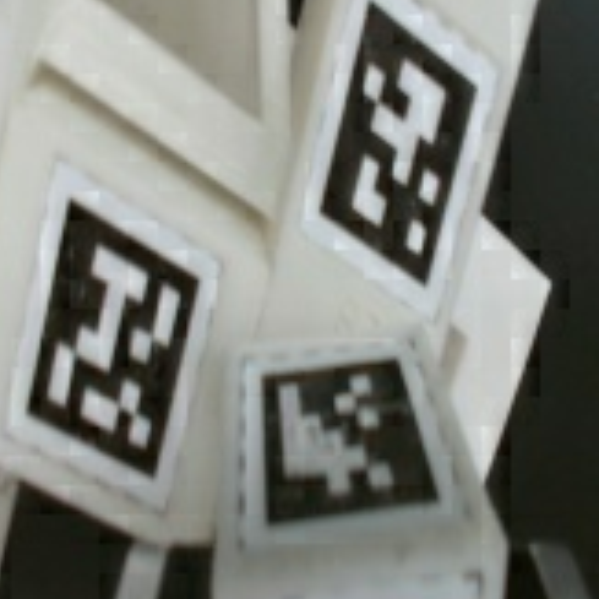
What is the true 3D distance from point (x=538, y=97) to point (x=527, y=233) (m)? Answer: ~0.025 meters
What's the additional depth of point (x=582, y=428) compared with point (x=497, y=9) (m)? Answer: ~0.123 meters
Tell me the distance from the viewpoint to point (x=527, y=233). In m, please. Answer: ~0.194 meters
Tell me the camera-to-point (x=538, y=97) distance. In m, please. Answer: ~0.188 meters
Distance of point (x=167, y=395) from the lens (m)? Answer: ~0.087 meters
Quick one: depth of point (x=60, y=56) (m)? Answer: ~0.076 meters
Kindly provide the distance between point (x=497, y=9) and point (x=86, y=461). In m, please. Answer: ~0.071 meters
